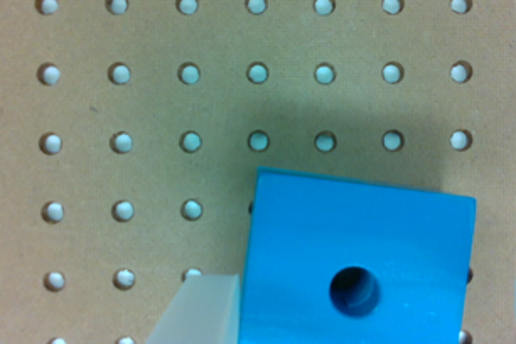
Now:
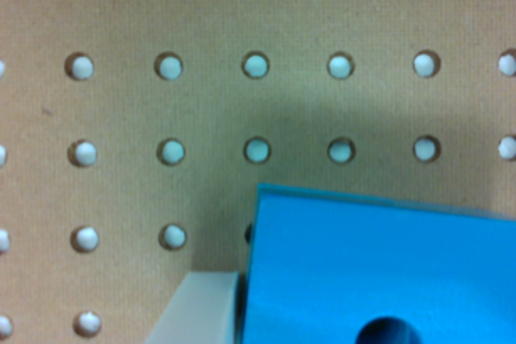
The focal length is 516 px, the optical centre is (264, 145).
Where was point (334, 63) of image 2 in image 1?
[320, 71]
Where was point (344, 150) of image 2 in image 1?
[328, 142]
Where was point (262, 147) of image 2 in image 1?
[262, 138]
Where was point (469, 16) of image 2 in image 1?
[427, 34]
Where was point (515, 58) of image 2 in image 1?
[465, 68]
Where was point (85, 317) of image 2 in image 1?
[122, 273]
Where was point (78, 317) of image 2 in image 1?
[117, 273]
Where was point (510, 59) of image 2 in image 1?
[460, 69]
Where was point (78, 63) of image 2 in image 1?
[118, 70]
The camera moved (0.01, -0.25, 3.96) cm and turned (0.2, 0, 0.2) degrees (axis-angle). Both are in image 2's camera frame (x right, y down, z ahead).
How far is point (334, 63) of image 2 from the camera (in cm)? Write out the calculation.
In image 1: (320, 71)
Lens distortion: small
Without the rotation = (320, 71) rotated by (-0.2, 0, -0.2) degrees = (320, 73)
Parallax in x = 320 - 334 = -14 px
Pixels from centre = 320 - 264 = 56 px
Depth = (focal length * move right - pixels from centre * move ahead) / parallax = (516 * 0.01 - 56 * 3.96) / (-14) = (5.16 - 221.76) / (-14) = -216.6 / (-14) = 15.5 cm
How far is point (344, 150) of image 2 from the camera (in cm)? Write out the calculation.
In image 1: (328, 142)
Lens distortion: small
Without the rotation = (328, 142) rotated by (-0.2, 0, -0.2) degrees = (328, 144)
Parallax in x = 328 - 344 = -16 px
Pixels from centre = 328 - 264 = 64 px
Depth = (focal length * move right - pixels from centre * move ahead) / parallax = (516 * 0.01 - 64 * 3.96) / (-16) = (5.16 - 253.44) / (-16) = -248.28 / (-16) = 15.5 cm
